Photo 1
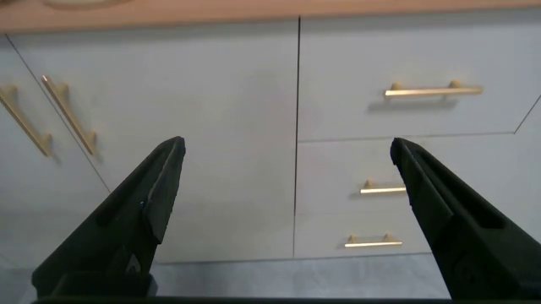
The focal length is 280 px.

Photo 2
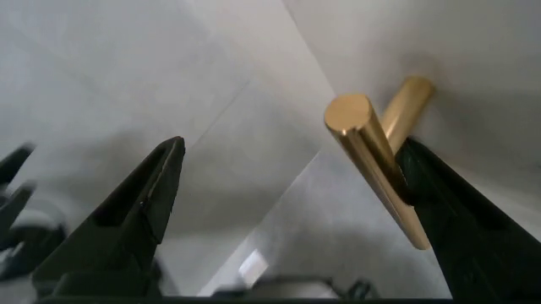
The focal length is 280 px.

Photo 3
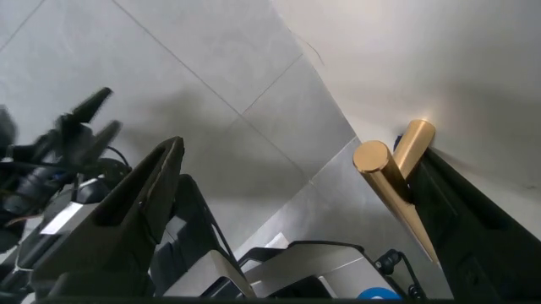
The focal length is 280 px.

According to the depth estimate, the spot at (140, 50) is 49.9 centimeters from the camera.
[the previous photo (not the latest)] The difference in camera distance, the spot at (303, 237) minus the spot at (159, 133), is 23.7 centimeters.
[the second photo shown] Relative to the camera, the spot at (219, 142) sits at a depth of 64.8 centimeters.
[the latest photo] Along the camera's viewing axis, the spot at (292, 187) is 90.1 centimeters out.
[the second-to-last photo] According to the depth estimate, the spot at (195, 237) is 76.4 centimeters from the camera.
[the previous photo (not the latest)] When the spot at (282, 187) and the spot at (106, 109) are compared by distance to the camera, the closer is the spot at (106, 109).
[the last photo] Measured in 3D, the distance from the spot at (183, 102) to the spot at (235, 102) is 11.5 centimeters.
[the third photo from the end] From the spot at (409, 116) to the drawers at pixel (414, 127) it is 2.8 centimeters.
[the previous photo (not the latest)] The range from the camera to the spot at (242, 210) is 81.0 centimeters.
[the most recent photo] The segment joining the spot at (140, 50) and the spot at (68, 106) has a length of 17.1 centimeters.
